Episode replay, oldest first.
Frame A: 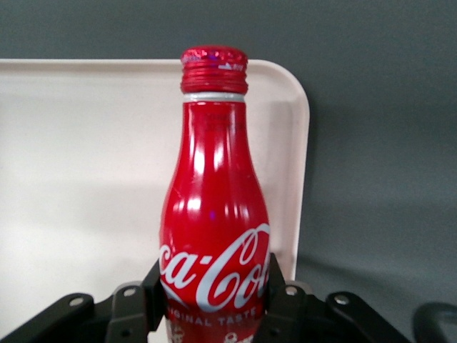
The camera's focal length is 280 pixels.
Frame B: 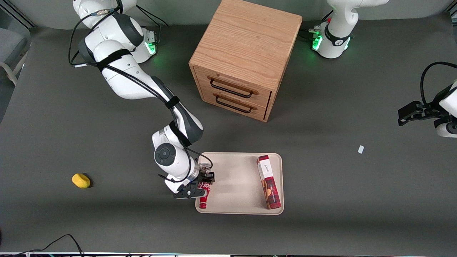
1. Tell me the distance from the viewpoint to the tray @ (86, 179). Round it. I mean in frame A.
21 centimetres.
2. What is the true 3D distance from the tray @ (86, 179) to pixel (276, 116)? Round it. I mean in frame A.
15 centimetres.
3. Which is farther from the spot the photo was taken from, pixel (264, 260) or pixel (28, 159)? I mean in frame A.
Pixel (28, 159).
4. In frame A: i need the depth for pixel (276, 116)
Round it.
18 centimetres.
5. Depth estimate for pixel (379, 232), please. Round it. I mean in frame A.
17 centimetres.
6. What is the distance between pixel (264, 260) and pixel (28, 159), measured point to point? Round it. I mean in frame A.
21 centimetres.
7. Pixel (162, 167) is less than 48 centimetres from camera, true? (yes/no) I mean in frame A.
Yes.
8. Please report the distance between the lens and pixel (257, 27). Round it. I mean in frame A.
19 centimetres.
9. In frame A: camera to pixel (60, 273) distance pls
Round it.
21 centimetres.
